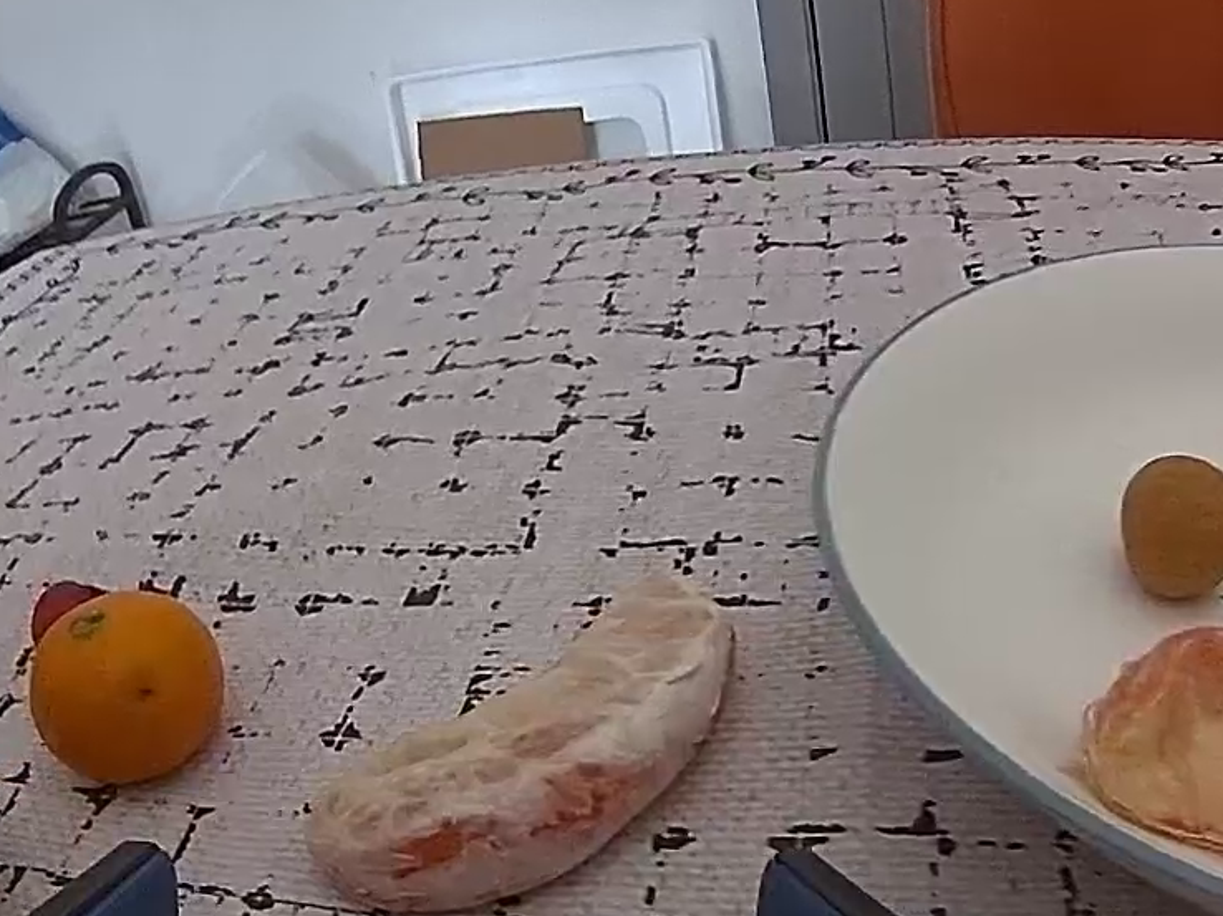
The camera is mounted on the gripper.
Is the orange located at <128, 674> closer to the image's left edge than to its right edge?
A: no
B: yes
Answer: B
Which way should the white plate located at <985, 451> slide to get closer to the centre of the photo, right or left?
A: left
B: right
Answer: A
